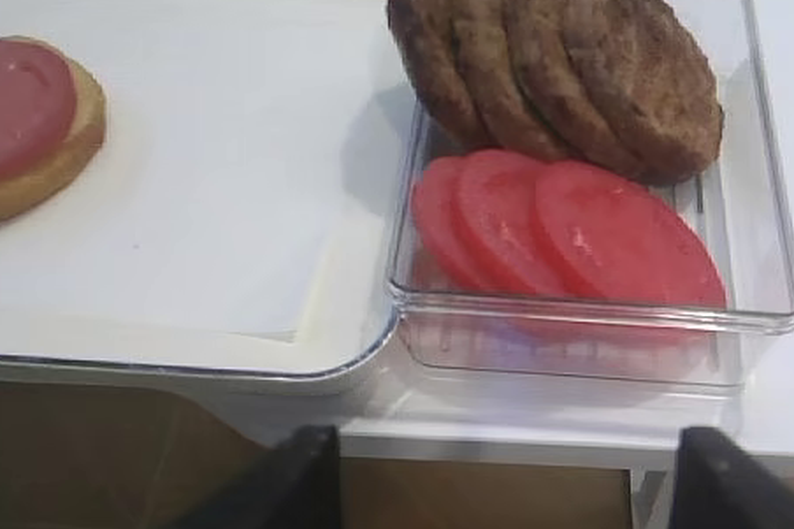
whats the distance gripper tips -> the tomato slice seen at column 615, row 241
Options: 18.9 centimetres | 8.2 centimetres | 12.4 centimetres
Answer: 18.9 centimetres
